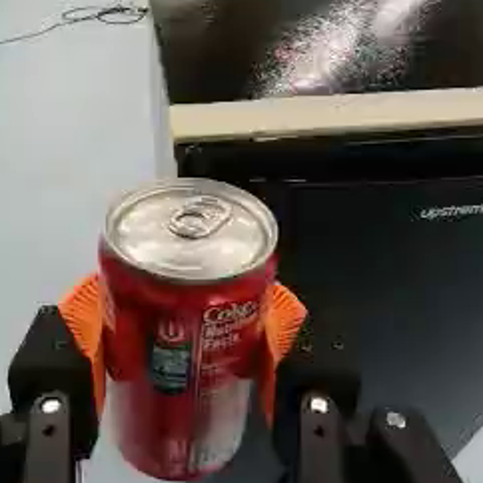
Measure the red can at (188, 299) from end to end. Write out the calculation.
Physical span ≈ 12.8 cm
Edges: (188, 180), (188, 478)
Span in pixels = 478 - 180 = 298 px
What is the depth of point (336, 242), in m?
0.410
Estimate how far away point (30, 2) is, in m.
2.936
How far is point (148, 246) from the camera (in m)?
0.160
